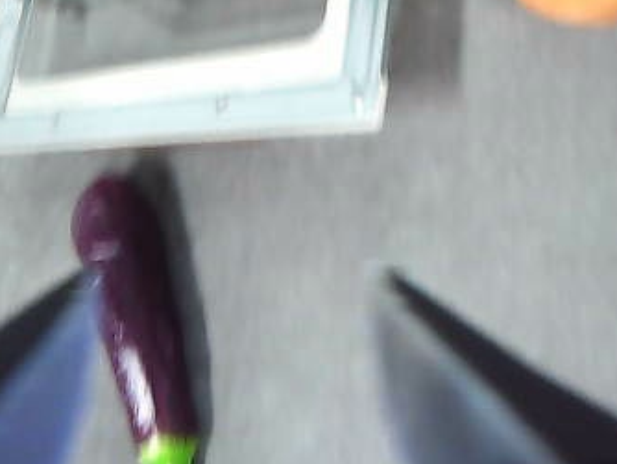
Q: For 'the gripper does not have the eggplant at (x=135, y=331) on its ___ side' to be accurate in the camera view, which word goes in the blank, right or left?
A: right
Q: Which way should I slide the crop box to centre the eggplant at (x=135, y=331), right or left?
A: left
